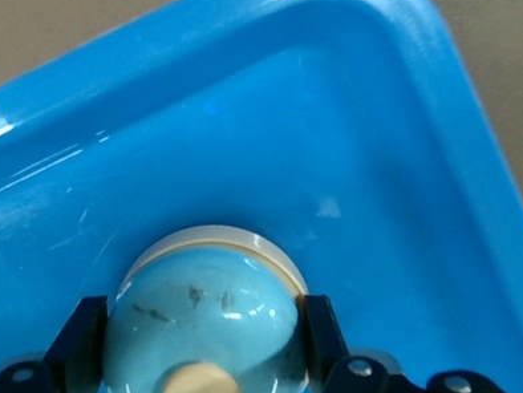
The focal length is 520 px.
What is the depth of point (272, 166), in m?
0.17
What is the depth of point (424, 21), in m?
0.14
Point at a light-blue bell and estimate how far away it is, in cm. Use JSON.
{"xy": [203, 335], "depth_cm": 13.0}
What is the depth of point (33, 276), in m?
0.17
